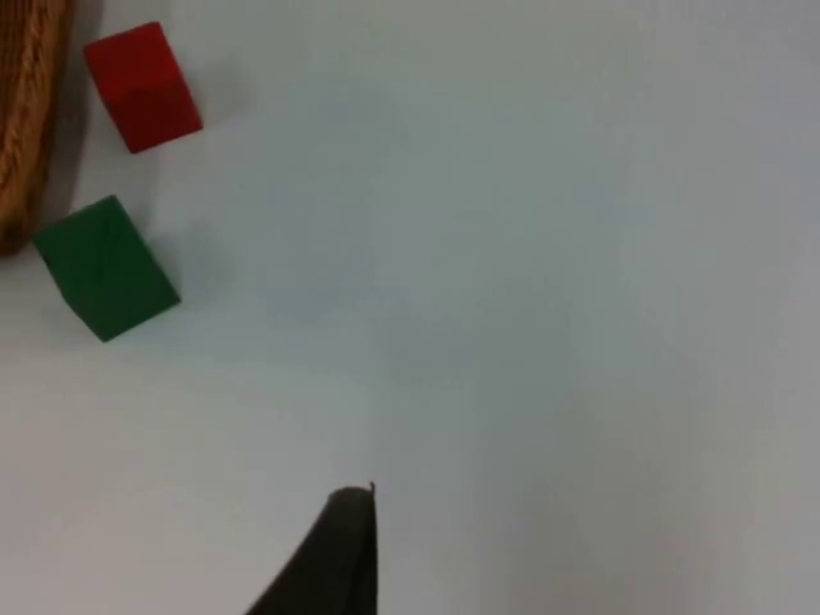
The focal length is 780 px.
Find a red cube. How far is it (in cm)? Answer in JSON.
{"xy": [132, 64], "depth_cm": 45.8}
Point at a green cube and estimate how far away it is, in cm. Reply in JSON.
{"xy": [100, 263], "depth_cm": 40.2}
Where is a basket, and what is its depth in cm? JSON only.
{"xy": [35, 26], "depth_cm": 45.3}
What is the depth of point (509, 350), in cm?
42.8
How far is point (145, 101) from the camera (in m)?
0.462
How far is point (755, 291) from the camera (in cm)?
44.0
